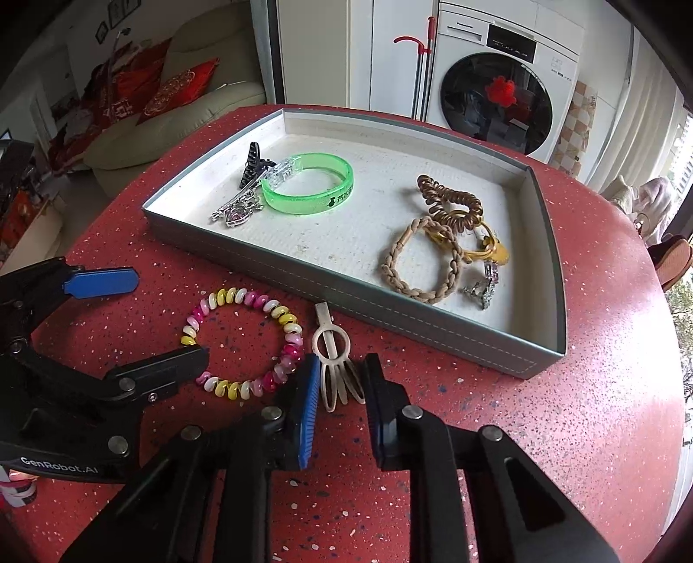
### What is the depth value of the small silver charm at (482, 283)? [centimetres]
about 14.6 cm

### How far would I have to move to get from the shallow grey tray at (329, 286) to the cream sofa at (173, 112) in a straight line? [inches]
about 43.0 in

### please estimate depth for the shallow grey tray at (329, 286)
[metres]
about 0.126 m

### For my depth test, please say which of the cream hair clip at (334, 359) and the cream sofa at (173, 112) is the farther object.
the cream sofa

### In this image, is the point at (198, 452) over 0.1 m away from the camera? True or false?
false

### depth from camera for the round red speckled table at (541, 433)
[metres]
about 0.103 m

